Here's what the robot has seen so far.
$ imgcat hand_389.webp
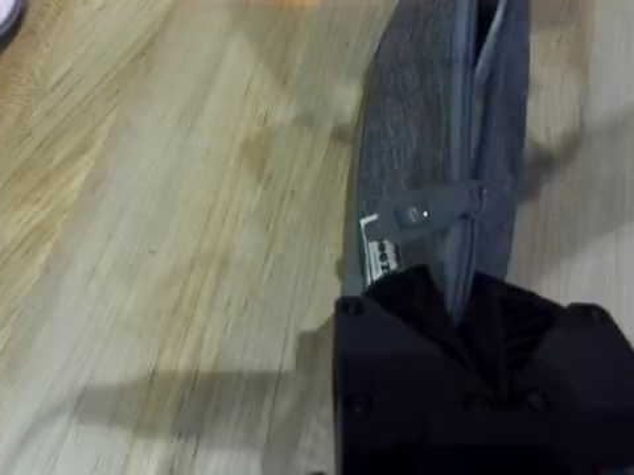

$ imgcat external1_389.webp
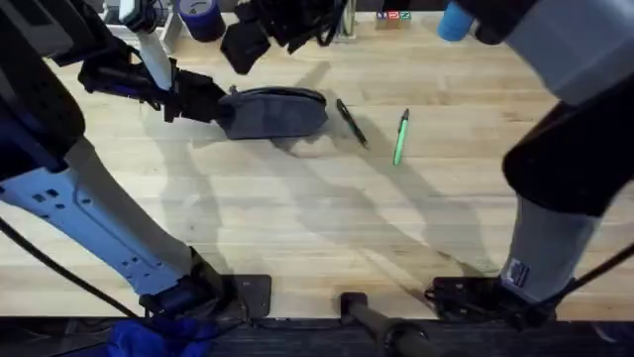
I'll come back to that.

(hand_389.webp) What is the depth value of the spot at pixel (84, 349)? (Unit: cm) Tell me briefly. About 23.9 cm from the camera.
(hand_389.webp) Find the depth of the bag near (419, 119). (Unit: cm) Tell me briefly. Somewhere near 20.0 cm.
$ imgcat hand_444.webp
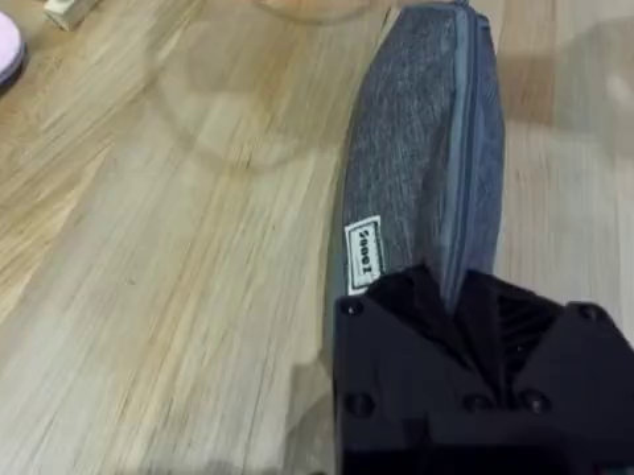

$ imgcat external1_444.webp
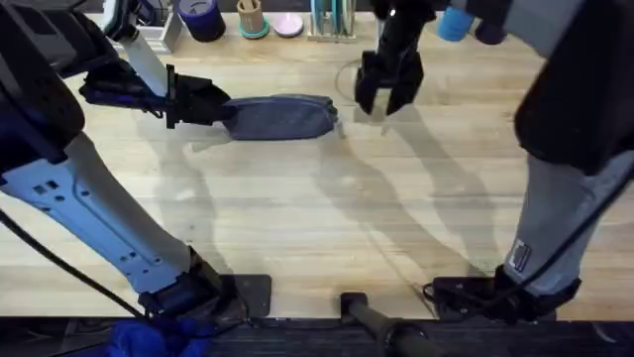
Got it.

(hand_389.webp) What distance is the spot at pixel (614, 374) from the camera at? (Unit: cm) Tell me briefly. Roughly 13.4 cm from the viewpoint.
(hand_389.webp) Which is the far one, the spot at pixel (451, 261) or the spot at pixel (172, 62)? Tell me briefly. The spot at pixel (172, 62) is the farther one.
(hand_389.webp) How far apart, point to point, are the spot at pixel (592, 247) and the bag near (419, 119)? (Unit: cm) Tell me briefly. Close to 15.0 cm.
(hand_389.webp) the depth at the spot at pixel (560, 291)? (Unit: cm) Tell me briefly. Close to 26.6 cm.
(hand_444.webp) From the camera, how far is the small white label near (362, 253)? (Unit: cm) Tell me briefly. Maybe 22.7 cm.
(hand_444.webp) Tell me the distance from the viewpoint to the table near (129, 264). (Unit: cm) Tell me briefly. Somewhere near 26.2 cm.
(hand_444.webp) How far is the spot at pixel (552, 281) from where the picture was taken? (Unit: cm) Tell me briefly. Close to 28.1 cm.
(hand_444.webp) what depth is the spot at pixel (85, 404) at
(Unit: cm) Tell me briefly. Close to 22.7 cm.
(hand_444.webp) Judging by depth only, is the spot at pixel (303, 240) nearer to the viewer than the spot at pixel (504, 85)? yep
